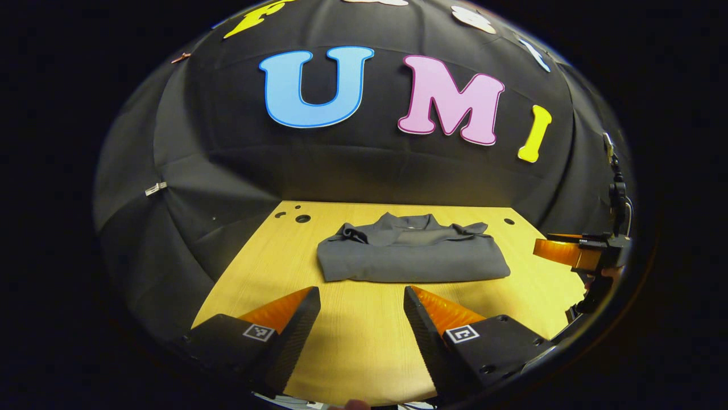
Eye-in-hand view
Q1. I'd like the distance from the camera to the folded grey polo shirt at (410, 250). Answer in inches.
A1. About 17.4 in.

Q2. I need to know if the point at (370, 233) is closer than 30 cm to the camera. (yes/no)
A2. No

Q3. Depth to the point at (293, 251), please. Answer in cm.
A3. 46.9 cm.

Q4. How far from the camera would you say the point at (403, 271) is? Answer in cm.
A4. 37.2 cm, roughly.

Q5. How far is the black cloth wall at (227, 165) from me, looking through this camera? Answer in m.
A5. 0.551 m or so.

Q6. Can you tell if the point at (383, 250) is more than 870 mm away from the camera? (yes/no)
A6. No

